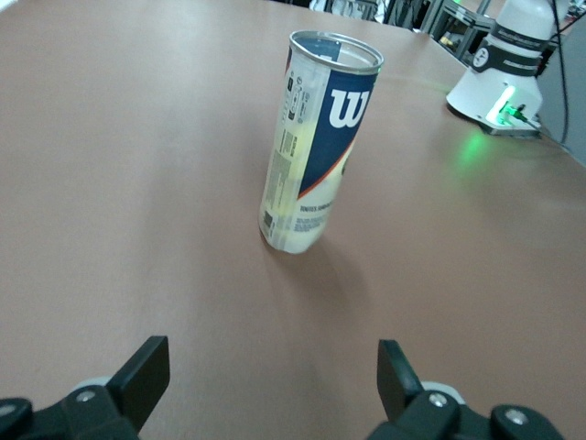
Query: the spot at pixel (216,212) or the spot at pixel (498,421) nearer to camera
Result: spot at pixel (498,421)
Query: In this picture, how far from the camera is the spot at pixel (425,328)? Report lengths in centimetres. Digits only.
Result: 36.3
Query: How far is the spot at pixel (30,122) from me, looking through this camera? Report lengths in centimetres. Digits only.
Result: 46.7
Query: Which object has the greater depth, the spot at pixel (514,286) or the spot at pixel (333,120)?
Result: spot at pixel (514,286)
